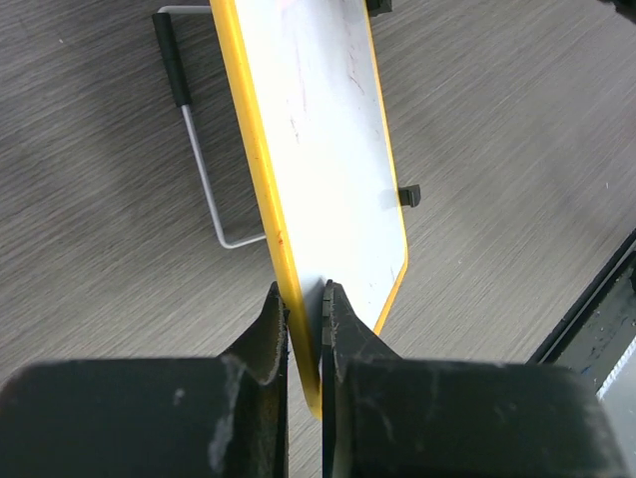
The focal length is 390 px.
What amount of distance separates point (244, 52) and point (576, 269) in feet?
1.739

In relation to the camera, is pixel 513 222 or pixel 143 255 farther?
pixel 513 222

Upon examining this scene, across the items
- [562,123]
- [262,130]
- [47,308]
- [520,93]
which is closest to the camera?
[262,130]

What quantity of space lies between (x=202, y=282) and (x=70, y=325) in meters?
0.081

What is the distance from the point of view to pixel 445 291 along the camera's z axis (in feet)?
1.263

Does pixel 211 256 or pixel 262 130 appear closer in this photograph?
pixel 262 130

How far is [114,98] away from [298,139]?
0.516 feet

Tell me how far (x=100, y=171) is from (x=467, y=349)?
37.1 centimetres

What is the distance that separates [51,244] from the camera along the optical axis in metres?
0.226

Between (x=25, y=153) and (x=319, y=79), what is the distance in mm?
171

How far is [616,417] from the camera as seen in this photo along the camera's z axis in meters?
0.583

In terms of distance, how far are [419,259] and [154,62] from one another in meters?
0.265

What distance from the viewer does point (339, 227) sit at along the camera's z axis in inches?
6.75

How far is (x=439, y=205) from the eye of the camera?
0.371 metres

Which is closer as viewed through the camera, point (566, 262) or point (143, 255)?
point (143, 255)

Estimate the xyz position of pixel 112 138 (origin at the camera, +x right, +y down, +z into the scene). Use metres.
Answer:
(-0.125, -0.061, 0.236)

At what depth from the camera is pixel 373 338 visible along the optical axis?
0.093 meters

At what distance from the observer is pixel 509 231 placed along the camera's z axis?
42.4 centimetres

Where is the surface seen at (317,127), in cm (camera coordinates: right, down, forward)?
(0.0, -4.5, 16.0)

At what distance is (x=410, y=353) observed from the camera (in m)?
0.370

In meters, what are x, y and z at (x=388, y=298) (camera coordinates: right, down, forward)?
(0.042, 0.035, 0.233)

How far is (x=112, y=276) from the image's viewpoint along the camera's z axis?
0.797 ft

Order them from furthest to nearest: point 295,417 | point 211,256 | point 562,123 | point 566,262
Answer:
point 566,262 > point 562,123 > point 295,417 > point 211,256
